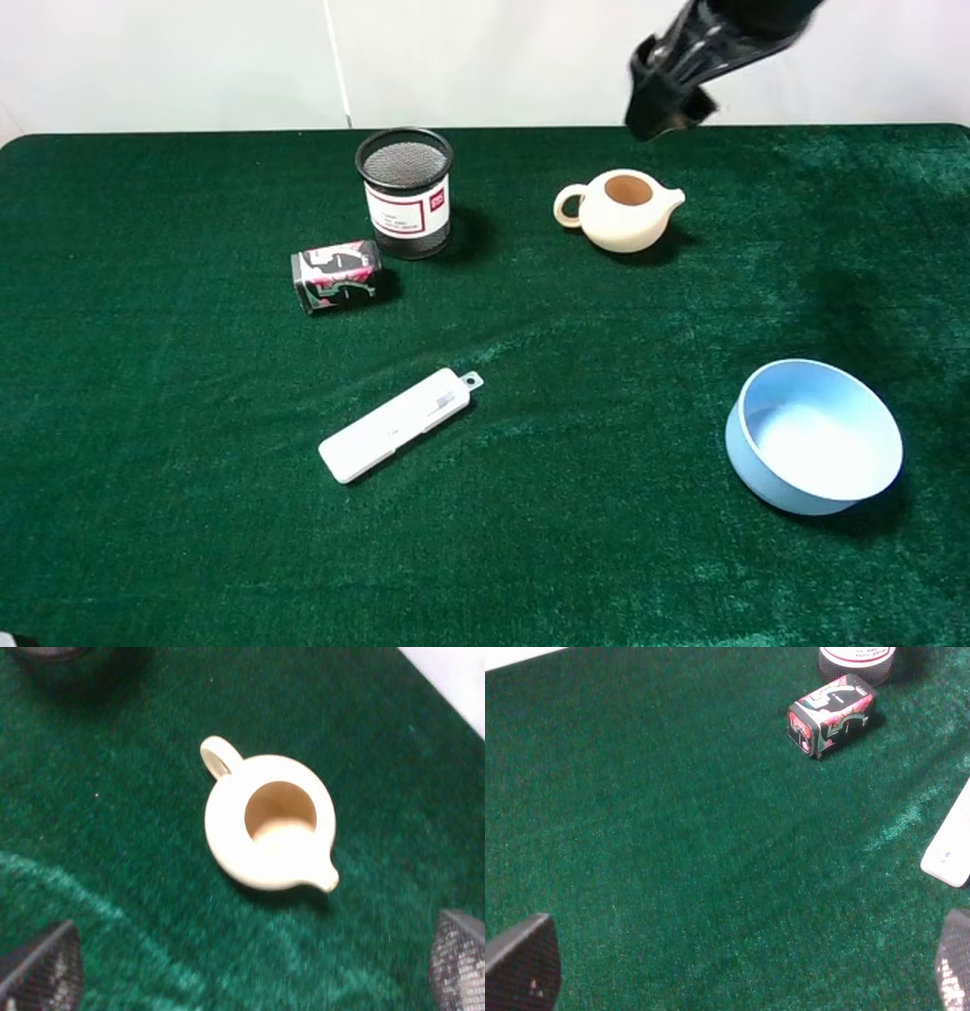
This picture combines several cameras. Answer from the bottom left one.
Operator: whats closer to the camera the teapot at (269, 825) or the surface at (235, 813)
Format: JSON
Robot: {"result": "surface at (235, 813)"}
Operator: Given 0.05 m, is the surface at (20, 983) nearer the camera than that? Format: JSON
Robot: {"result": false}
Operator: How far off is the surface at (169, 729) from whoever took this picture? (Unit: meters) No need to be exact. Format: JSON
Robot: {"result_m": 0.34}
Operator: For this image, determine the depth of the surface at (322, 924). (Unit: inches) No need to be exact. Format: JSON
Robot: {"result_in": 14}
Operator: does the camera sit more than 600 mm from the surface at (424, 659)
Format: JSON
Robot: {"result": false}
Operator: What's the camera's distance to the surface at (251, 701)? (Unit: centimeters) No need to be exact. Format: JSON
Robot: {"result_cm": 36}
